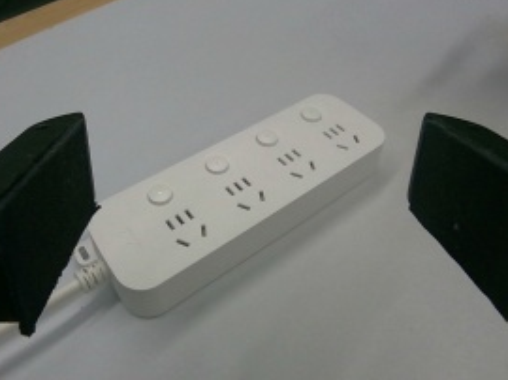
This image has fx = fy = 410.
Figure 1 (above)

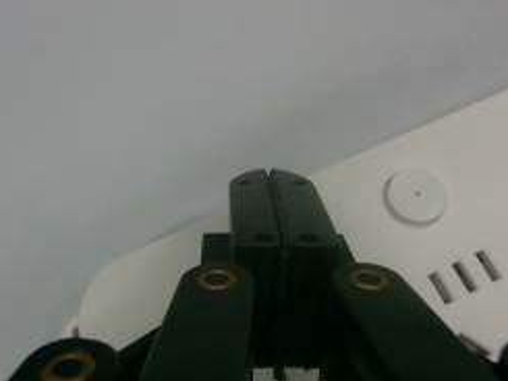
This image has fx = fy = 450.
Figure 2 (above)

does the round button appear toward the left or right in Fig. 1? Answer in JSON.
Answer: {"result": "left"}
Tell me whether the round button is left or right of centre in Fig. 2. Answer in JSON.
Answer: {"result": "right"}
